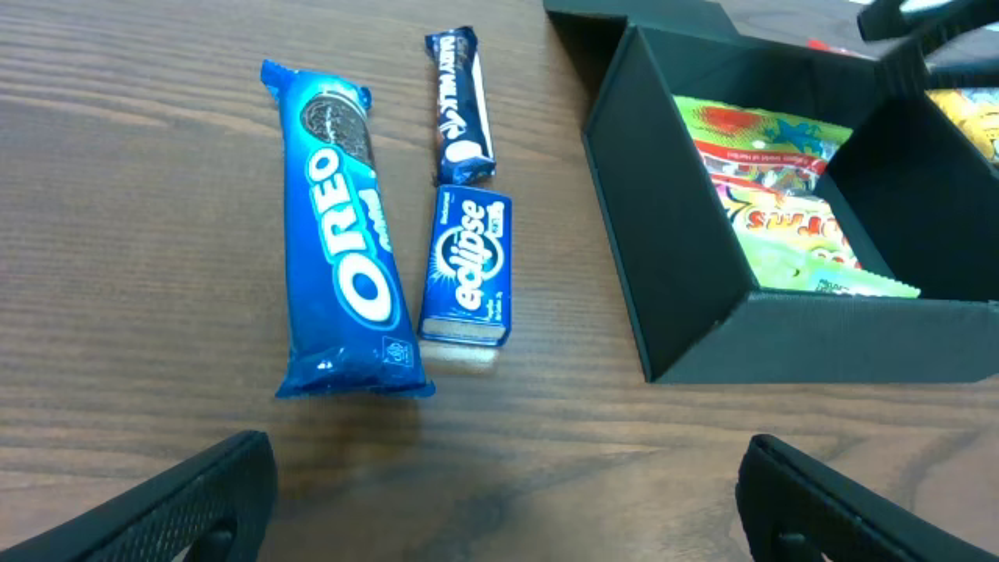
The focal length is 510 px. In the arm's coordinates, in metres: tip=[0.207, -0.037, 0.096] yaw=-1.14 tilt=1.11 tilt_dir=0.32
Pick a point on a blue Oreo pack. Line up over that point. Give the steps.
Blue Oreo pack: pixel (355, 352)
Where the gripper would land: (432, 553)
Offset right in the image ≈ -0.037 m
Offset up in the image ≈ 0.058 m
Image right, in the arm's axes = (cos(yaw), sin(yaw)) = (cos(-1.14), sin(-1.14)) = (0.418, -0.909)
Image up, in the arm's axes = (-sin(yaw), cos(yaw)) = (0.909, 0.418)
Move = offset right × image right + offset up × image up = -0.037 × (0.418, -0.909) + 0.058 × (0.909, 0.418) = (0.037, 0.058) m
Target = tip + move = (0.207, -0.037) + (0.037, 0.058) = (0.244, 0.021) m
Length of the move = √(0.037² + 0.058²) = 0.069 m
Lined up before moving (within 0.02 m)? 0.069 ≥ 0.02, so no
